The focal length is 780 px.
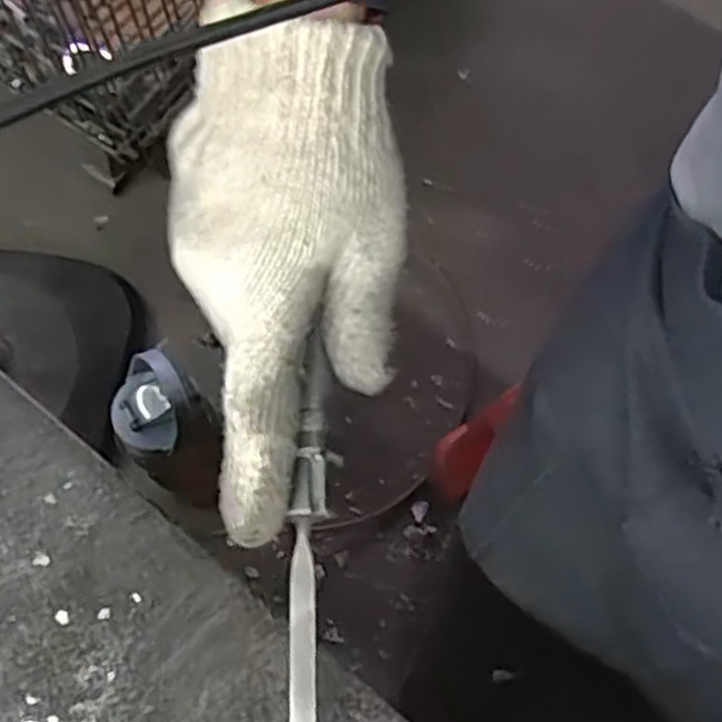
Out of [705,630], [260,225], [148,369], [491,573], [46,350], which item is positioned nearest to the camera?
[260,225]

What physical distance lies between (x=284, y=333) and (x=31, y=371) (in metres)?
1.011

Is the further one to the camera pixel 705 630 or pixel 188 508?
pixel 188 508

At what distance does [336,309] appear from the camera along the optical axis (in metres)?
0.298

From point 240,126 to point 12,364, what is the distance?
3.321ft

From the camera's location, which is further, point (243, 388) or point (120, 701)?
point (120, 701)

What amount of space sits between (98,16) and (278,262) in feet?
2.990

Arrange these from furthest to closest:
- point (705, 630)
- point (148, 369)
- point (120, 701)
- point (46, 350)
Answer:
point (46, 350), point (148, 369), point (705, 630), point (120, 701)

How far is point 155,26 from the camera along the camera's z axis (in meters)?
1.122

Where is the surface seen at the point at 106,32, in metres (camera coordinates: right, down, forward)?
(-0.341, -0.439, 1.055)

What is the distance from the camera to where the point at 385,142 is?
0.940 ft

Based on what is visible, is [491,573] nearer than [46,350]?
Yes

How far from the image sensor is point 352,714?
0.304 m

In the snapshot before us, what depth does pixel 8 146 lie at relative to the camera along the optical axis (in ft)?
4.297

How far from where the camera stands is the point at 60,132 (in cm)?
135.5

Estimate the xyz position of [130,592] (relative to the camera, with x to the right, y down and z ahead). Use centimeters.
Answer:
(-9.3, 9.3, 31.8)

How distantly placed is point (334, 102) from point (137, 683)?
0.231 m

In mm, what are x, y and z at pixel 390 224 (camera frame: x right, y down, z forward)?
(11, -50, 290)

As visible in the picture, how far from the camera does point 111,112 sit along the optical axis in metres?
1.190

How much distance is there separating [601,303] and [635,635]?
192 millimetres

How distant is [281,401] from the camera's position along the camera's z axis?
11.00 inches

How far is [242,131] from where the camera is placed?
27.7 centimetres

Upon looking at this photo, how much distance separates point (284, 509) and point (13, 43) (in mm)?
1187
